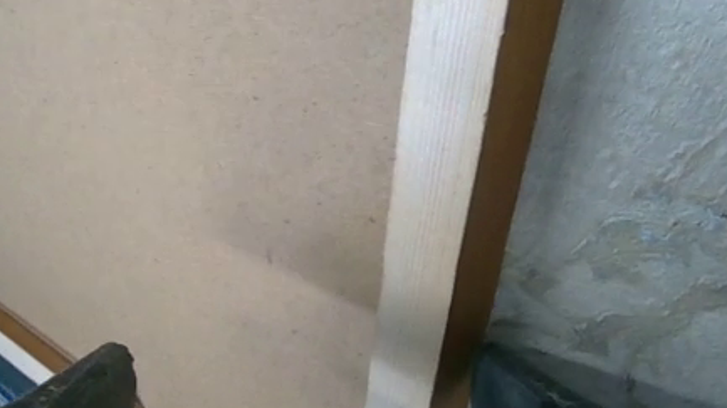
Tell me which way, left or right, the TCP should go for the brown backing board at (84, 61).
left
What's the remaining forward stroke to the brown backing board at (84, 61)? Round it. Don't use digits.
eight centimetres
